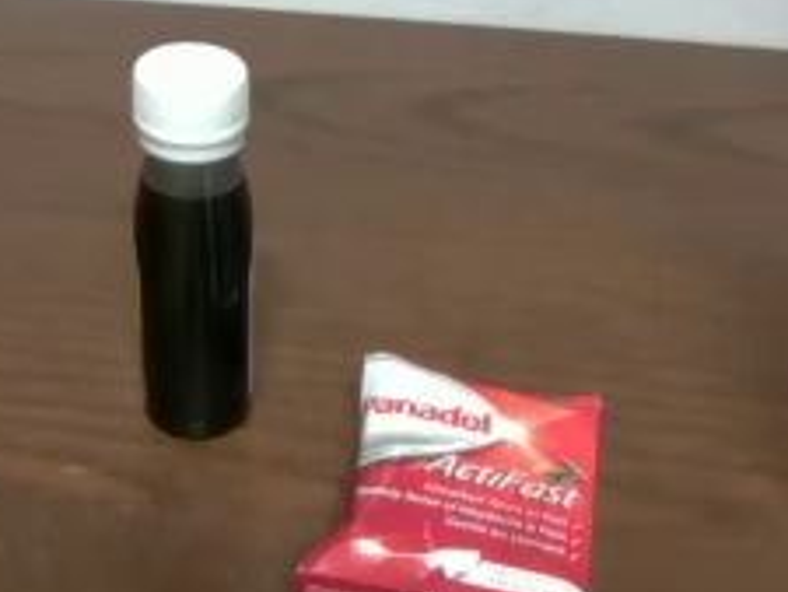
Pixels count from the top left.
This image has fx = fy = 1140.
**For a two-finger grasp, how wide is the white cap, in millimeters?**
28

